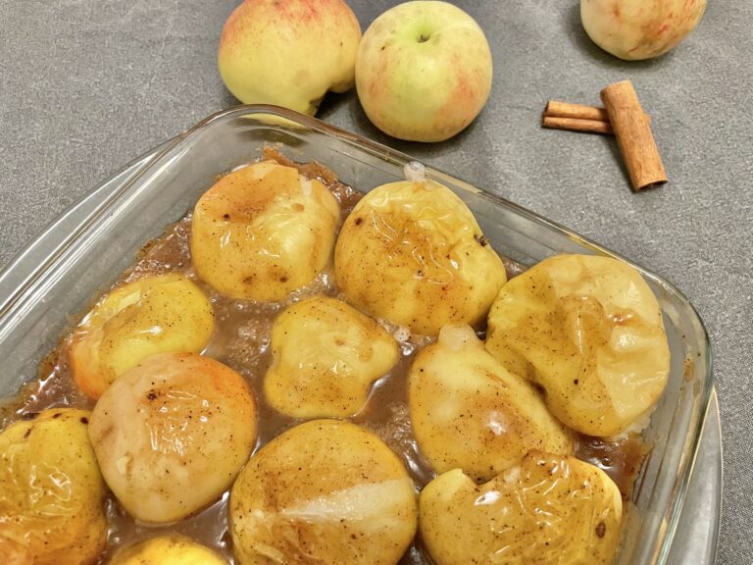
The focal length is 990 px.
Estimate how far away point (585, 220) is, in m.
0.508
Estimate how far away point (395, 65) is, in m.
0.482
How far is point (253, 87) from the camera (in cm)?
50.4
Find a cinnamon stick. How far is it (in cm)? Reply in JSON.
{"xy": [633, 136], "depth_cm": 51.2}
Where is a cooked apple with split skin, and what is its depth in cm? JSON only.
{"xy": [584, 339], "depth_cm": 37.5}
